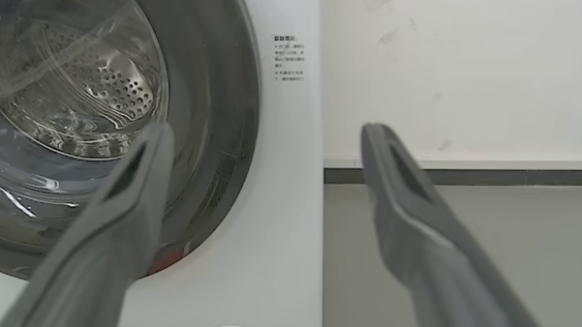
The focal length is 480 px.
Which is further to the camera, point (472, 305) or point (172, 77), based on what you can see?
point (172, 77)

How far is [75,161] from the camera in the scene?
0.578m

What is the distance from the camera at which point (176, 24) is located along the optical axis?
0.420 meters

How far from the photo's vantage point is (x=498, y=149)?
3.755ft

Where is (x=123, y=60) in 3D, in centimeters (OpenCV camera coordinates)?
(-18.3, -11.2, 50.0)

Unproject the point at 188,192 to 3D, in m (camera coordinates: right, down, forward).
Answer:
(-0.106, 0.029, 0.491)

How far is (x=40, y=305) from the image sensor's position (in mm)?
67

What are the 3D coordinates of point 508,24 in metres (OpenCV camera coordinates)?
(0.455, -0.293, 1.006)

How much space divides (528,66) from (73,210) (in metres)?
0.953

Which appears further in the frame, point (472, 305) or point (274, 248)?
point (274, 248)

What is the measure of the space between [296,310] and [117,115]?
0.321 meters

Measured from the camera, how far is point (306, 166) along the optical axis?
0.513 meters

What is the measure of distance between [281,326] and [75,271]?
58.6 cm

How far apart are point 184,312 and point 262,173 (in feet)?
0.762

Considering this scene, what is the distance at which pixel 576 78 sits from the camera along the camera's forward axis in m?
1.055

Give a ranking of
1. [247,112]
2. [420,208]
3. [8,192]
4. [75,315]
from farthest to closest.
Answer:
1. [8,192]
2. [247,112]
3. [420,208]
4. [75,315]

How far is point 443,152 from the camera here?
3.798 ft

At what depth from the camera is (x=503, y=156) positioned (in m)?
1.153

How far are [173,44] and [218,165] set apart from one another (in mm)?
126

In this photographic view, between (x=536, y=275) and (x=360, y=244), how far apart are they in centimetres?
31.6

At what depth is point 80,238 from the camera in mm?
78

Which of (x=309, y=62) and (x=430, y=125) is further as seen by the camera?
(x=430, y=125)

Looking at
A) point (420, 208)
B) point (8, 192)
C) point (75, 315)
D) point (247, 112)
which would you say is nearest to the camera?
point (75, 315)
